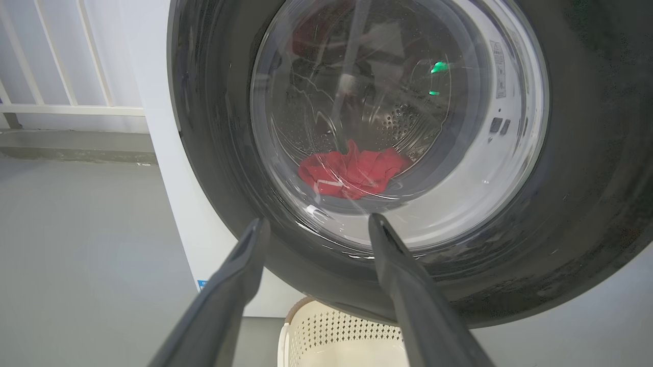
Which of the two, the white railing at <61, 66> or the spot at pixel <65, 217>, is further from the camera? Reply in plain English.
The white railing at <61, 66> is farther.
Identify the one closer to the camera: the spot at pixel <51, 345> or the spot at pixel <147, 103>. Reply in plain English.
That would be the spot at pixel <147, 103>.
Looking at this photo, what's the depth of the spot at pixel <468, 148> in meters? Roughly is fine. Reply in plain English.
0.35 m from the camera.
